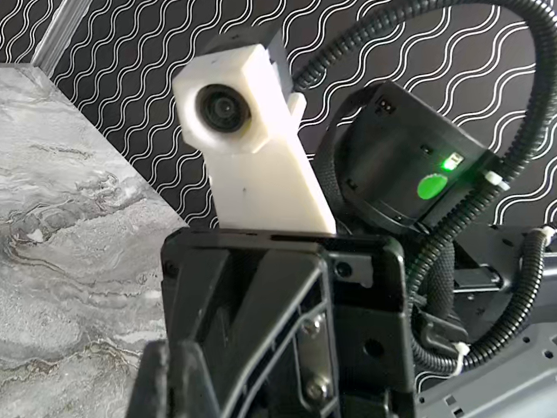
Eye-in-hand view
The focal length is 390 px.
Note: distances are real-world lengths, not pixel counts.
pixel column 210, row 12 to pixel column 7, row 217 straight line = 46 cm
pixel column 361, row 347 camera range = 17 cm
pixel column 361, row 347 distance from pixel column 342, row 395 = 2 cm
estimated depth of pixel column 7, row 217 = 43 cm
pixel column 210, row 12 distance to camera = 66 cm
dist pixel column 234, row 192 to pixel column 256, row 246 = 2 cm
